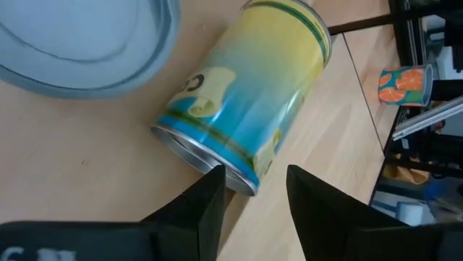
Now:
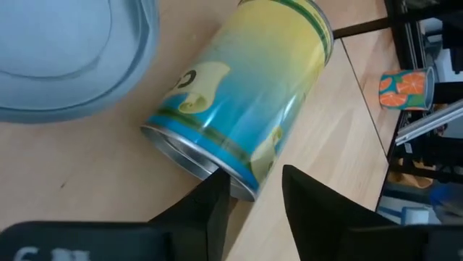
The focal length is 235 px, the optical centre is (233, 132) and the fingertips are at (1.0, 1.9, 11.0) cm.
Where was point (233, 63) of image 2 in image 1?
[238, 68]
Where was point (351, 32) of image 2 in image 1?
[353, 28]
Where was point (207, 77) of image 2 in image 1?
[215, 82]
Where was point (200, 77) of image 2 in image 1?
[207, 82]
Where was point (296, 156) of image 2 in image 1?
[292, 150]
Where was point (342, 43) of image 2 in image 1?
[344, 38]
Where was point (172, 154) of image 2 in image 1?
[179, 151]
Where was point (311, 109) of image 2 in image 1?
[310, 104]
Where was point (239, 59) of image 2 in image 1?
[244, 64]
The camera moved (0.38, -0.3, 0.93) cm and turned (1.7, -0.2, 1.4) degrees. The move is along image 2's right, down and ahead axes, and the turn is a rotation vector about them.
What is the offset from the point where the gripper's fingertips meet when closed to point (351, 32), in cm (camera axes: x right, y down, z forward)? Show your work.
In image 1: (353, 28)
Lens distortion: small
Corrected for the turn = (353, 28) rotated by (-1.7, 0.2, -1.4) degrees = (350, 33)
Disparity in x = 350 - 351 = -1 px, too small to triangulate
Depth ~ 17.0 cm
Right of the camera = (x - centre x) * depth / focal length = (351 - 233) * 17.0 / 235 = 8.5 cm
Down from the camera = (y - centre y) * depth / focal length = (32 - 132) * 17.0 / 235 = -7.2 cm
Offset = (right, down, depth) - fingertips = (8.5, -7.2, 17.0) - (1.0, 1.9, 11.0) = (7.5, -9.1, 6.0) cm
Between the fingers? no
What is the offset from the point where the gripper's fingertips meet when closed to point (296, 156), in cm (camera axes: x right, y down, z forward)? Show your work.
In image 1: (292, 150)
Lens distortion: small
Corrected for the turn = (292, 150) rotated by (-1.7, 0.2, -1.4) degrees = (294, 156)
Disparity in x = 294 - 296 = -2 px, too small to triangulate
Depth ~ 15.4 cm
Right of the camera = (x - centre x) * depth / focal length = (296 - 233) * 15.4 / 235 = 4.1 cm
Down from the camera = (y - centre y) * depth / focal length = (156 - 132) * 15.4 / 235 = 1.6 cm
Offset = (right, down, depth) - fingertips = (4.1, 1.6, 15.4) - (1.0, 1.9, 11.0) = (3.1, -0.3, 4.4) cm
Between the fingers? no
